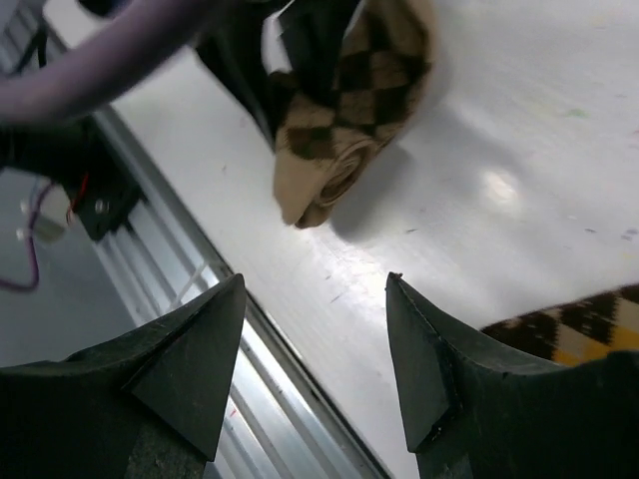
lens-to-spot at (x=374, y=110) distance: 25cm
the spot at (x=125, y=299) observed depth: 34cm
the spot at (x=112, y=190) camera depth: 36cm
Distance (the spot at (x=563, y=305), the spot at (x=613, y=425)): 18cm
